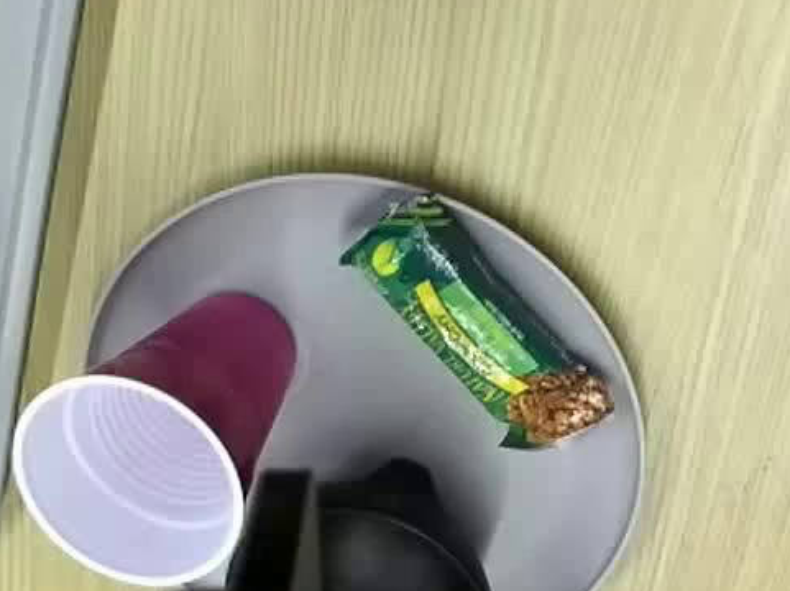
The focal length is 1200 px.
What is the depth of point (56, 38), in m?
0.482
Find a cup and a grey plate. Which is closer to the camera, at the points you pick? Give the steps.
Cup: pixel (137, 444), depth ≈ 48.5 cm
Grey plate: pixel (539, 501), depth ≈ 56.2 cm
Compare the depths: 48.5 < 56.2
Answer: cup
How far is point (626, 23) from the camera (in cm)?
45.5
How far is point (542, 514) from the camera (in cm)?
56.5
